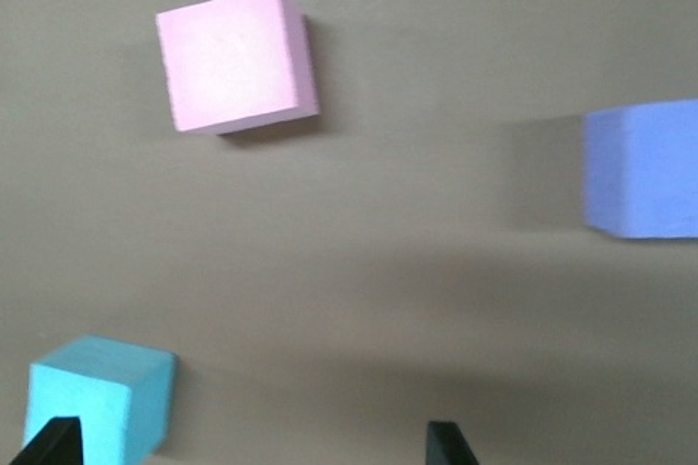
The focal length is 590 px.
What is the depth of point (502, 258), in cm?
33.0
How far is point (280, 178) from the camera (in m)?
0.35
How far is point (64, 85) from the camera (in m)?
0.37
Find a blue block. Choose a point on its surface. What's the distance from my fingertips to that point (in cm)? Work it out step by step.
Where the fingertips would meet: pixel (259, 434), depth ≈ 16.4 cm
Blue block: pixel (111, 384), depth ≈ 32.1 cm
Ahead = object depth - fingertip depth = 32.1 - 16.4 = 15.7 cm
Right of the fingertips ≈ -9.2 cm
Down from the fingertips ≈ 3.0 cm
Distance = sqrt(ahead^2 + right^2 + down^2) = sqrt(15.7^2 + (-9.2)^2 + 3.0^2) = 18.4 cm
